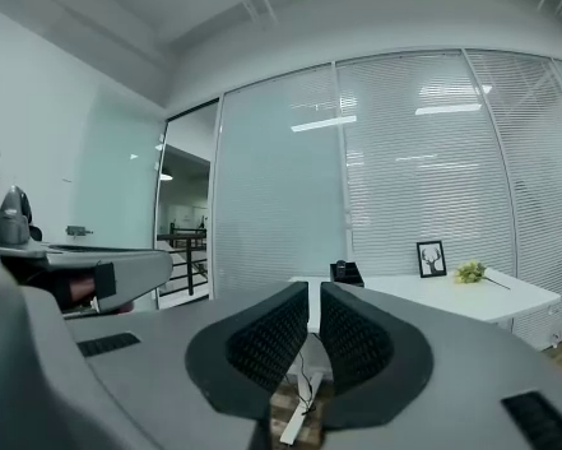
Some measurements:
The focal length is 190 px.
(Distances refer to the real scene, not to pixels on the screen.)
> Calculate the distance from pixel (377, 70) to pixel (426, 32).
25.5 in.
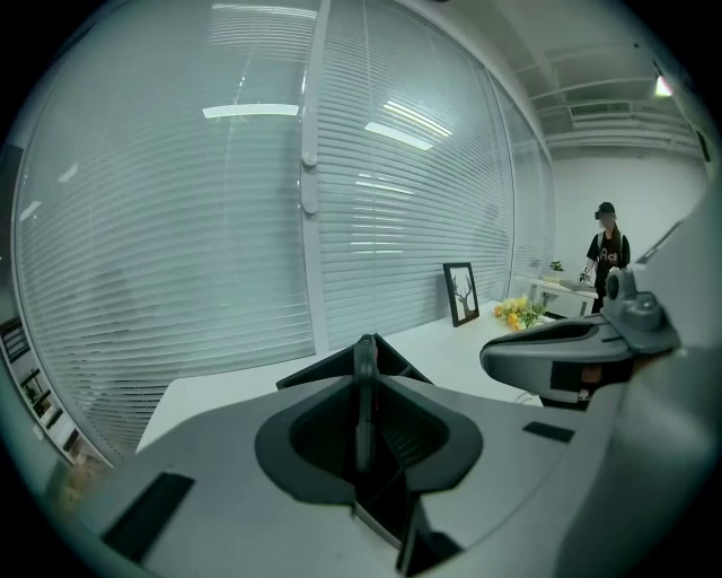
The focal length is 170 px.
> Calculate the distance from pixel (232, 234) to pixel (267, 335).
9.0 in.
